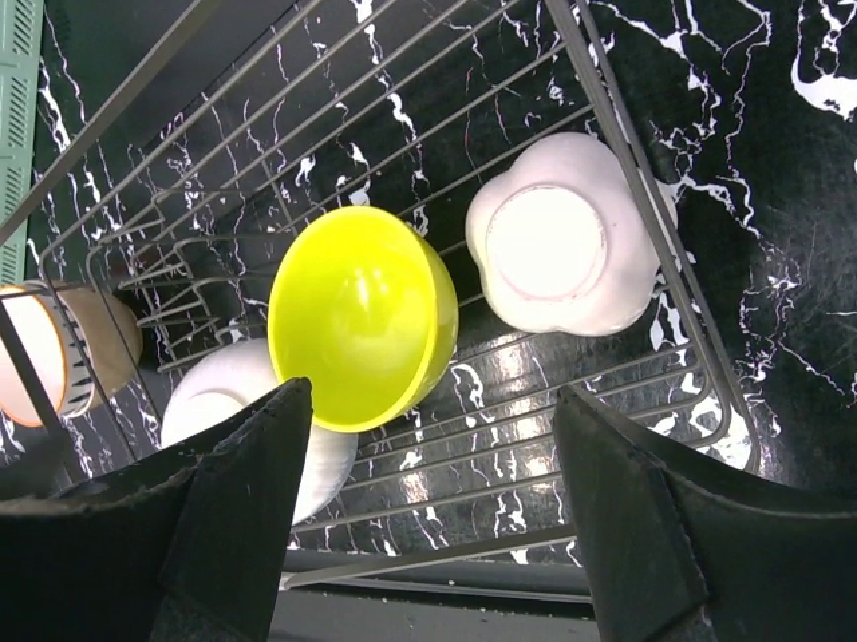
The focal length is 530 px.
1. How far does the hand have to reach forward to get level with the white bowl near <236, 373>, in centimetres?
The white bowl near <236, 373>: 8.4 centimetres.
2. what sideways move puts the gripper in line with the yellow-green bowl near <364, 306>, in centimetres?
Just about 3.6 centimetres to the left.
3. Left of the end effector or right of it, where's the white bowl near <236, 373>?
Pretty sure it's left.
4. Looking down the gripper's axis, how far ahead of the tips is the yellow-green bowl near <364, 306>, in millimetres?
I'd say 118 millimetres.
